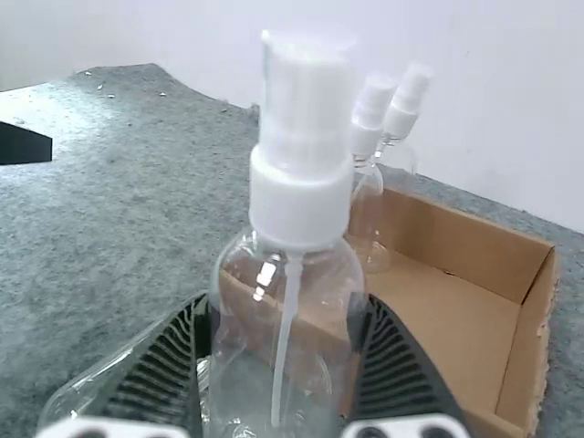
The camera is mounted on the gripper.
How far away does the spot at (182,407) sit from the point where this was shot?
0.09 m.
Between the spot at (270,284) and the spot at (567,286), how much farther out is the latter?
0.21 m.
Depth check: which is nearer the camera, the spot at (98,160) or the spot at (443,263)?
The spot at (443,263).
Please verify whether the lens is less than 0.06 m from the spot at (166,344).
No.
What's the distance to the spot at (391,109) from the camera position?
0.24 m.
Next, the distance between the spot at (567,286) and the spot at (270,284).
0.30 m.
